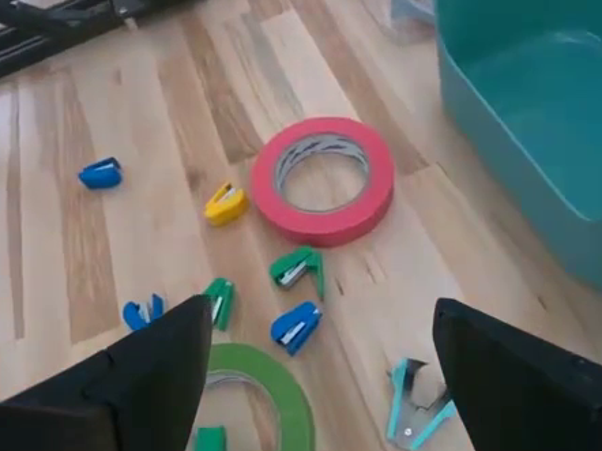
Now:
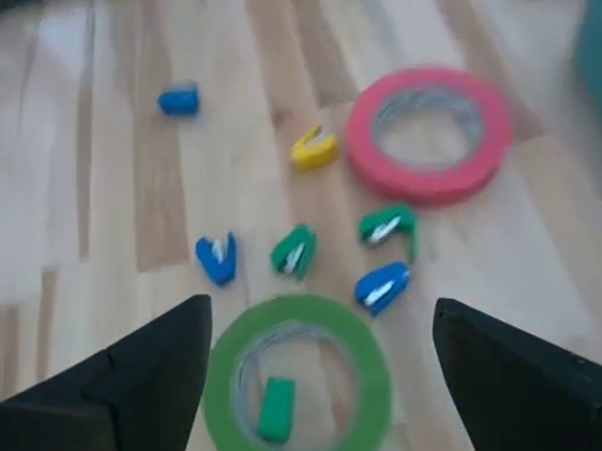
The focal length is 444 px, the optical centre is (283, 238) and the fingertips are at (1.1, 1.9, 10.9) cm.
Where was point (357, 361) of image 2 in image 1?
[277, 402]
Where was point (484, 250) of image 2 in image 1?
[387, 278]
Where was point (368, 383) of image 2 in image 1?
[287, 421]
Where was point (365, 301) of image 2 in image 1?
[282, 343]
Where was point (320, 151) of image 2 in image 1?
[231, 206]
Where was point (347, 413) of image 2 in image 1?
out of view
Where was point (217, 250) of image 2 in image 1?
[144, 312]
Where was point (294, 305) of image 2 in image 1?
[220, 355]
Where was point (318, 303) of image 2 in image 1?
[239, 349]
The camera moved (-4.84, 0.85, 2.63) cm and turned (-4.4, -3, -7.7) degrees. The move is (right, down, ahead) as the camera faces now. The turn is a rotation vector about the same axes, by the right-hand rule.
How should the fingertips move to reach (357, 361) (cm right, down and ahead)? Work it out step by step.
Match in image 1: (277, 402)
Lens distortion: small
With the camera's turn undone = (277, 402) rotated by (4.4, 3, 7.7) degrees = (281, 364)
Disparity in x = 281 - 357 = -76 px
Pixels from centre = 281 - 283 = -2 px
Depth = (focal length * move right - pixels from centre * move ahead) / disparity = (444 * (-4.84) - (-2) * 2.63) / (-76) = (-2148.96 - (-5.26)) / (-76) = -2143.7 / (-76) = 28.2 cm
Right of the camera = (x - centre x) * depth / focal length = (357 - 283) * 28.2 / 444 = 4.7 cm
Down from the camera = (y - centre y) * depth / focal length = (361 - 238) * 28.2 / 444 = 7.8 cm
Offset = (right, down, depth) - fingertips = (4.7, 7.8, 28.2) - (1.1, 1.9, 10.9) = (3.6, 5.9, 17.3) cm
Is that point where the fingertips would close? no
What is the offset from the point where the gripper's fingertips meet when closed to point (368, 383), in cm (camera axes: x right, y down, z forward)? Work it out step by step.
Match in image 1: (287, 421)
Lens distortion: small
With the camera's turn undone = (287, 421) rotated by (4.4, 3, 7.7) degrees = (288, 383)
Disparity in x = 288 - 368 = -80 px
Pixels from centre = 288 - 283 = 5 px
Depth = (focal length * move right - pixels from centre * move ahead) / disparity = (444 * (-4.84) - 5 * 2.63) / (-80) = (-2148.96 - 13.15) / (-80) = -2162.11 / (-80) = 27.0 cm
Right of the camera = (x - centre x) * depth / focal length = (368 - 283) * 27.0 / 444 = 5.2 cm
Down from the camera = (y - centre y) * depth / focal length = (383 - 238) * 27.0 / 444 = 8.8 cm
Offset = (right, down, depth) - fingertips = (5.2, 8.8, 27.0) - (1.1, 1.9, 10.9) = (4.1, 6.9, 16.1) cm
Is that point where the fingertips would close? no
